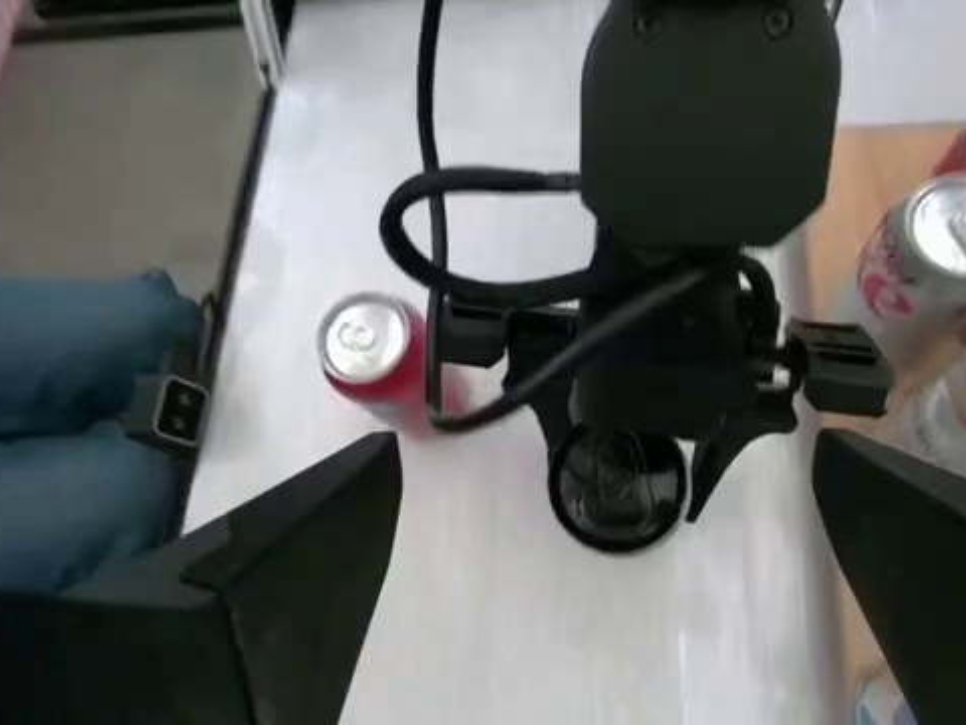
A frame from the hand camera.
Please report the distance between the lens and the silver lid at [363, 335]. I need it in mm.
I'd estimate 360 millimeters.
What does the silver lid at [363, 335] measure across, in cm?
5.1 centimeters wide.
